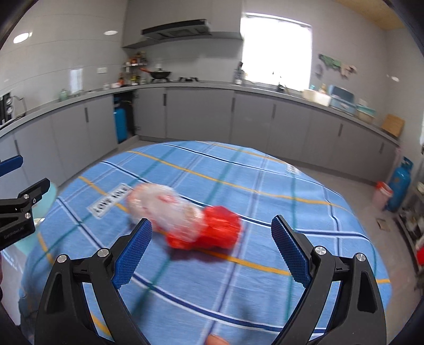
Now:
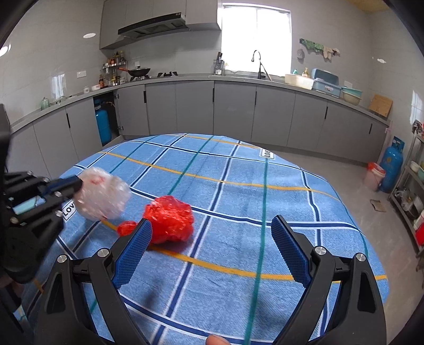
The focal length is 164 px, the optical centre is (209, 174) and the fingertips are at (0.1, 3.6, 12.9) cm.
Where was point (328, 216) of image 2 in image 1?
[346, 227]
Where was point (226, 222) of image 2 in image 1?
[263, 228]
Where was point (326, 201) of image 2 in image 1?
[344, 214]
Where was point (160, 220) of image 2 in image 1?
[209, 225]
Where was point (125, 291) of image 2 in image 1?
[172, 290]
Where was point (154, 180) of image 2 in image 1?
[191, 185]
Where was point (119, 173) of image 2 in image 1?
[154, 175]
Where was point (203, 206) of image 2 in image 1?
[241, 212]
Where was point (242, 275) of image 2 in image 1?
[280, 273]
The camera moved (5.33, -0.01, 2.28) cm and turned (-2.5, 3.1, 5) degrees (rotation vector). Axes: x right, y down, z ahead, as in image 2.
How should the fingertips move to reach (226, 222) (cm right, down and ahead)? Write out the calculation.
In image 1: (263, 228)
Lens distortion: too large to triangulate
Depth ≈ 21.3 cm
Right of the camera ≈ 2.2 cm
Down from the camera ≈ 6.5 cm
From the fingertips = (right, down, depth) − fingertips = (2.2, 6.5, 21.3) − (0.1, 3.6, 12.9) = (2.1, 2.9, 8.4) cm
If I closed now, would that point be between the fingertips? no
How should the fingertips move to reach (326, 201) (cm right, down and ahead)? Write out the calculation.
In image 1: (344, 214)
Lens distortion: too large to triangulate
Depth ≈ 21.3 cm
Right of the camera ≈ 18.9 cm
Down from the camera ≈ 4.4 cm
From the fingertips = (right, down, depth) − fingertips = (18.9, 4.4, 21.3) − (0.1, 3.6, 12.9) = (18.8, 0.8, 8.4) cm
If I closed now, would that point be between the fingertips? no
